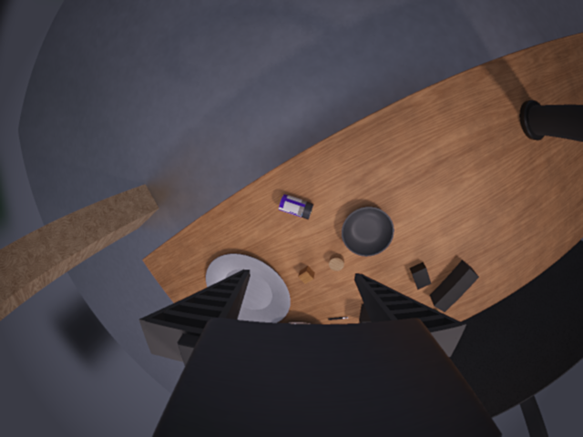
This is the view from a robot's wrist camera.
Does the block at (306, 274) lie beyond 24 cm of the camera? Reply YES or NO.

YES

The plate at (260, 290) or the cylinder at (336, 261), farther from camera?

plate

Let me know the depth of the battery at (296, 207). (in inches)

16.6

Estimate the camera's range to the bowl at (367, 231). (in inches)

17.2

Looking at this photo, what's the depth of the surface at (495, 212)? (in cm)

35.8

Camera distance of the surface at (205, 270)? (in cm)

57.7

